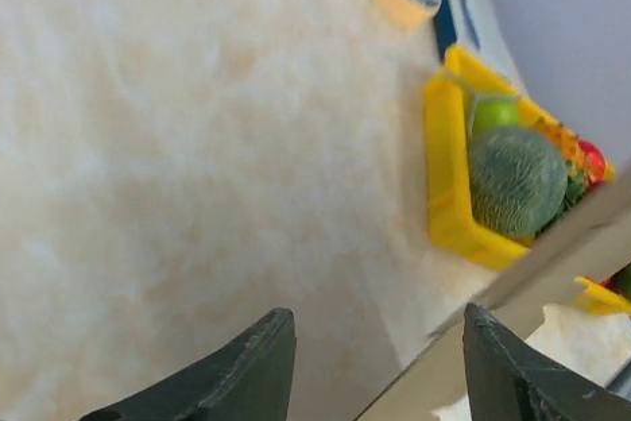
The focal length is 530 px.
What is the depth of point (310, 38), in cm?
53.2
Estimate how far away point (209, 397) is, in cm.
8.3
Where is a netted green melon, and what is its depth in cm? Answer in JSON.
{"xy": [518, 170], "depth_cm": 50.2}
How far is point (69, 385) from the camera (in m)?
0.290
